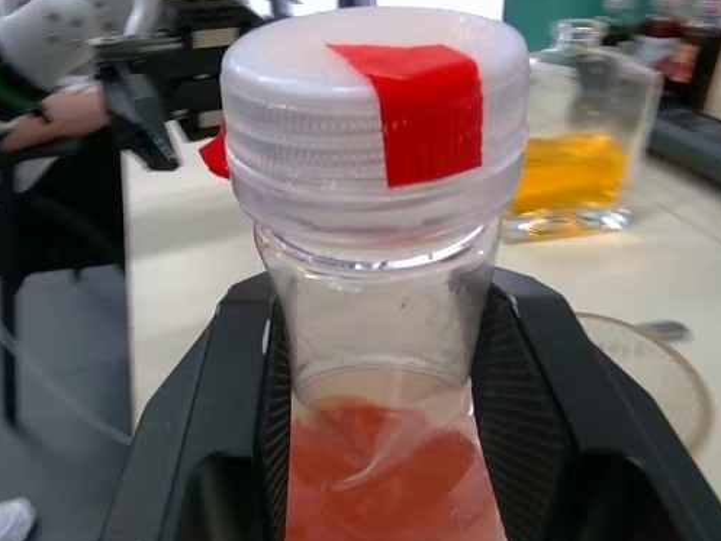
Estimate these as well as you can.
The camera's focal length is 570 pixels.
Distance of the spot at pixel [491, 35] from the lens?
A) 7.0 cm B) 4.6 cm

A)

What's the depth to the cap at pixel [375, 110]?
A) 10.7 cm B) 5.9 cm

B)

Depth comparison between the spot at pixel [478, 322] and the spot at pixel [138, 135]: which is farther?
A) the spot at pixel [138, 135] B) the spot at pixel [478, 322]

A)

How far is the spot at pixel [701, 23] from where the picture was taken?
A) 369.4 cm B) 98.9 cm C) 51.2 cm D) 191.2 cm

C)

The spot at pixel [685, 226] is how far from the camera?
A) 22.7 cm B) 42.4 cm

B)

